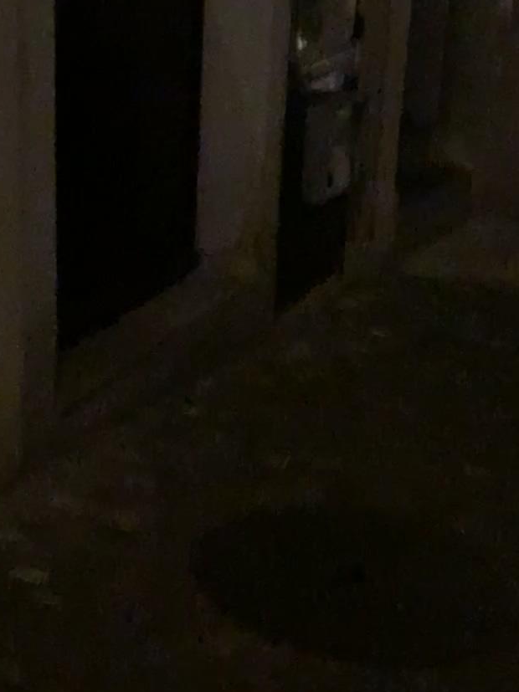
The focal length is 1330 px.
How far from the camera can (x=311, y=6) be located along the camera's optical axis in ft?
14.2

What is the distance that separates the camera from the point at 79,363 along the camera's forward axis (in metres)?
3.50

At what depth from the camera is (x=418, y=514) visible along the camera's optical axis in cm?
313

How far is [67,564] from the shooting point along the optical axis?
268cm

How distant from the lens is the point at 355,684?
93.4 inches

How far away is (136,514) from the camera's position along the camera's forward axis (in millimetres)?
2934

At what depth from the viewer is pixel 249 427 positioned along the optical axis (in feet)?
11.5

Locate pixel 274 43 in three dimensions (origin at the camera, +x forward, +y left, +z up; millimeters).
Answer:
(3861, -43, 873)

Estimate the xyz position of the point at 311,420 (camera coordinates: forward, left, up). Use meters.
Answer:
(3.63, -0.14, -0.20)

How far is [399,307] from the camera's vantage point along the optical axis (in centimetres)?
482

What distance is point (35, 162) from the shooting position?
9.43ft
